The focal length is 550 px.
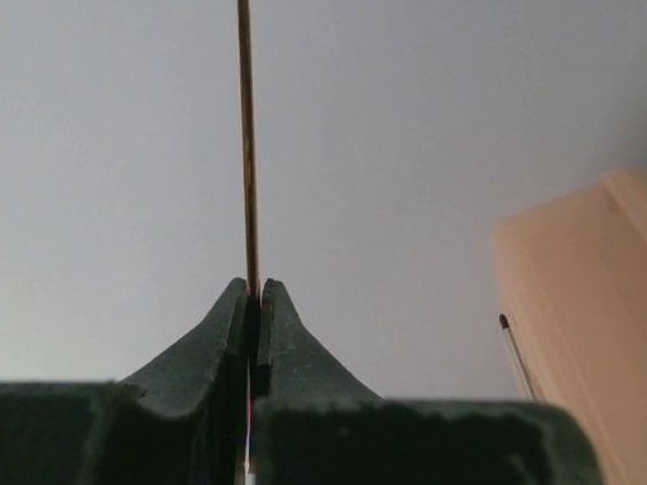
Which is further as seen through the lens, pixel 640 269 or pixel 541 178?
pixel 541 178

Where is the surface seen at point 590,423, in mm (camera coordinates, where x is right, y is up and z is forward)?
(154, -105, 330)

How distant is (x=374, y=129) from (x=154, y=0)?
0.289 metres

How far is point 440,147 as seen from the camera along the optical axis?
1.881 ft

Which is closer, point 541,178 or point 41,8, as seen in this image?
point 541,178

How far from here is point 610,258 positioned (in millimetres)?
389

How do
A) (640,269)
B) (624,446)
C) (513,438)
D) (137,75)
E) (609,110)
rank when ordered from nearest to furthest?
(513,438) → (624,446) → (640,269) → (609,110) → (137,75)

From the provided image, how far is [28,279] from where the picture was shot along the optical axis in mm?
649

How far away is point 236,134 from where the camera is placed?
1.965 ft

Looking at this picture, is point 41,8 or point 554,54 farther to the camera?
point 41,8

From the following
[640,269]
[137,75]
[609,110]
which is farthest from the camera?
[137,75]

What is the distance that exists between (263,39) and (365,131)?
15.1cm

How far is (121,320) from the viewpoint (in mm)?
640

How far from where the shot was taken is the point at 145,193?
0.619 m

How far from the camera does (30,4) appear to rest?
610 mm

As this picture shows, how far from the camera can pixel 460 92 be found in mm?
565

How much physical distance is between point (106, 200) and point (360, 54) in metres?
0.334

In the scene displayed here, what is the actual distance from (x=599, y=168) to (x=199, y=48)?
1.434 ft

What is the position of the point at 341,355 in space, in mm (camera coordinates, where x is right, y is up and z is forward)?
(19, -124, 608)

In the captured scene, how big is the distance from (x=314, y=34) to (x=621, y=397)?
43.8 cm

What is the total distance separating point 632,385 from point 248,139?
41.8cm

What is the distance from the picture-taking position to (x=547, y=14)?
1.793 feet

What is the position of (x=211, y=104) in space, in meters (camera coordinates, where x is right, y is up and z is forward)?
(-0.126, 0.155, 0.599)
